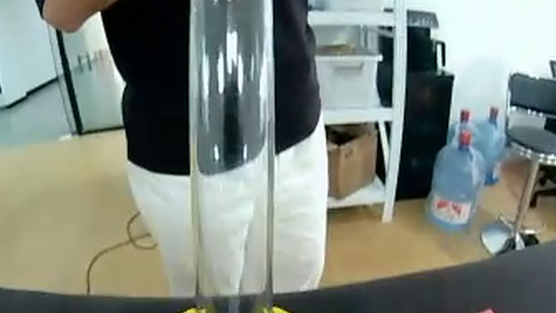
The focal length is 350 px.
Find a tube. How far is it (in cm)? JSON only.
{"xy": [230, 10], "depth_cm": 8.6}
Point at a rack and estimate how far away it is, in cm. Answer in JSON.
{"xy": [371, 19], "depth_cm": 120.8}
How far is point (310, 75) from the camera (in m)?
0.53
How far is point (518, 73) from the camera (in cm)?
118.3
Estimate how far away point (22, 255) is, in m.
1.68
